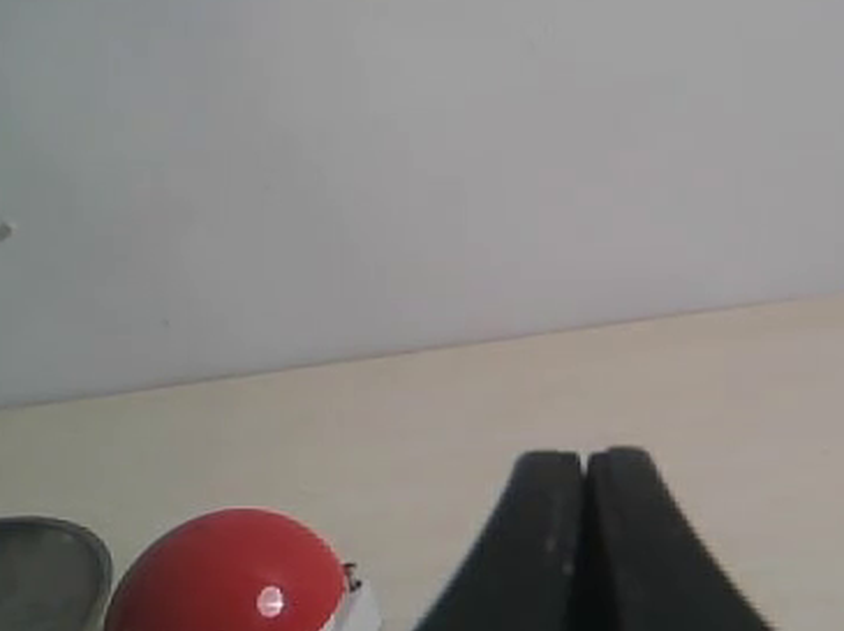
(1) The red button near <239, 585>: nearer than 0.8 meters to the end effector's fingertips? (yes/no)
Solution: Yes
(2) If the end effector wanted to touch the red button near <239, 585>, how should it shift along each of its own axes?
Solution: Left 0.118 meters / down 0.194 meters / forward 0.240 meters
